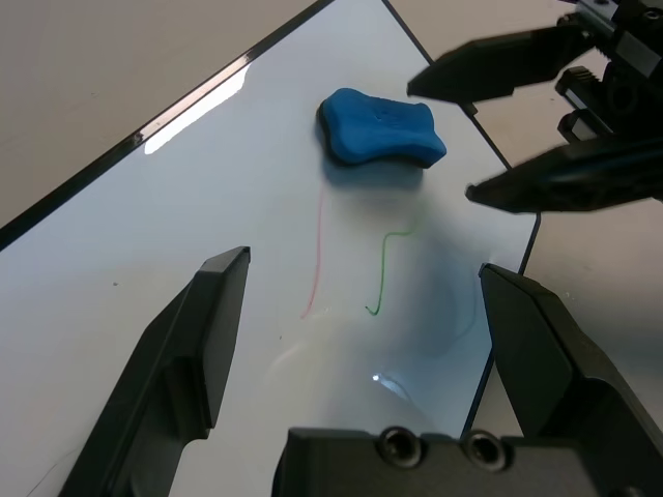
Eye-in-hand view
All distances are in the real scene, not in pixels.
> Tell me how far it is between the point at [531, 332] and the point at [588, 42].
15 centimetres.
> What's the depth of the point at [114, 467] in this frame?
6 centimetres.
> The point at [617, 49] is how far from the camera?
16 centimetres.
> what is distance of the point at [507, 65] to the camera
19 centimetres.
